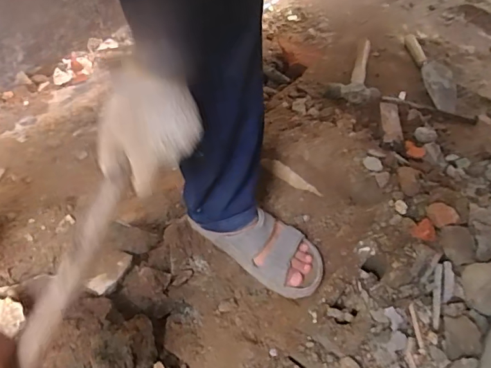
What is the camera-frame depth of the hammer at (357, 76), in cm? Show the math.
Opposite edges: (364, 39), (363, 103)
Physical span across the view ≈ 16.1 cm
Span in pixels = sqrt((364 - 363)^2 + (103 - 39)^2) = 64 px
Focal length ≈ 450 px
Depth = focal length * physical span / span in pixels = 450 * 16.1 / 64 = 113.2 cm
